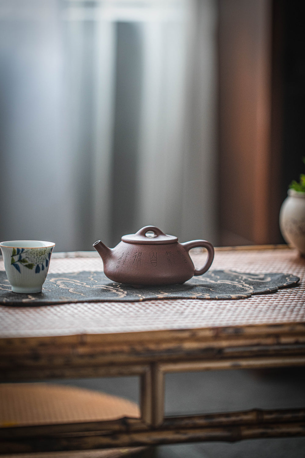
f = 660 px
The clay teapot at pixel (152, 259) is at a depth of 833 millimetres.
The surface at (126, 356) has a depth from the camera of 712 millimetres.
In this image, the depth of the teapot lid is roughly 862 millimetres.
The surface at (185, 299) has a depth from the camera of 815 millimetres.
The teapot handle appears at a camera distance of 886 millimetres.
